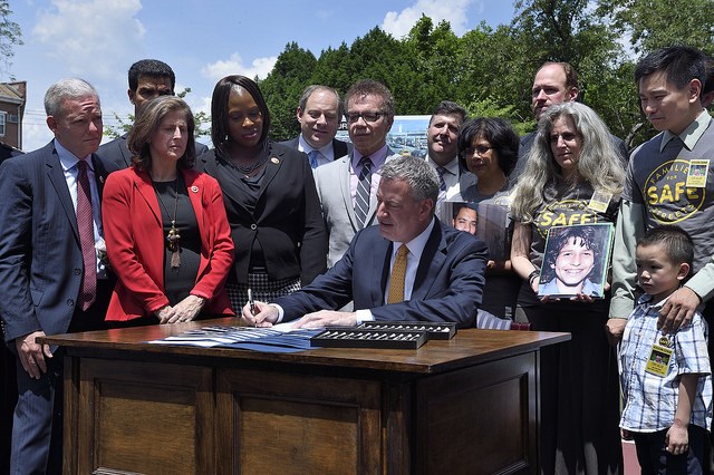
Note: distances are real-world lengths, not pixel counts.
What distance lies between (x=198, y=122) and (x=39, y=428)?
25388 millimetres

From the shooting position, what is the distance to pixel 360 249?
13.1ft

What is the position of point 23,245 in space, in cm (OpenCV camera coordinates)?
(-174, 4, 427)

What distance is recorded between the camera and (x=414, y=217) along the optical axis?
12.4 feet

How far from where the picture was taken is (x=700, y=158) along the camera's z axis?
388 cm

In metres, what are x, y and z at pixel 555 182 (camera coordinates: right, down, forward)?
(1.10, -0.31, 4.55)

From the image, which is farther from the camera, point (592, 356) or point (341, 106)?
point (341, 106)

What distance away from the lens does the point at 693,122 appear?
3.97 metres

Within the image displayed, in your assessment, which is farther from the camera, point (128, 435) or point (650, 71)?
point (650, 71)

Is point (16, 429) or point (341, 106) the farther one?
point (341, 106)

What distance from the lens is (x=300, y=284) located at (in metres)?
4.70

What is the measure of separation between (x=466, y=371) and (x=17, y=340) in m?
2.47

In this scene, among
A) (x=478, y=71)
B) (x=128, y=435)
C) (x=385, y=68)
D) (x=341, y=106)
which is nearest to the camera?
(x=128, y=435)

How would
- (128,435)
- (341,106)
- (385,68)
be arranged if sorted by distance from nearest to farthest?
(128,435) → (341,106) → (385,68)

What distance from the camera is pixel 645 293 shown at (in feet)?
13.1

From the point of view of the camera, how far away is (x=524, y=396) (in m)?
3.30

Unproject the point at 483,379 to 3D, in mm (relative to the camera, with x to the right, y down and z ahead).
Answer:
(467, 524, 3006)

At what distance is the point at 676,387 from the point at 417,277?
1.29 metres

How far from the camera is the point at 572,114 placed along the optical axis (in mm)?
4457

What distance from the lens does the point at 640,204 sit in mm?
4148

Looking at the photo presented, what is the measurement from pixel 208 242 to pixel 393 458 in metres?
2.06

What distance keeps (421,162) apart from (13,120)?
6160cm

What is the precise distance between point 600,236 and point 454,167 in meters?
1.56
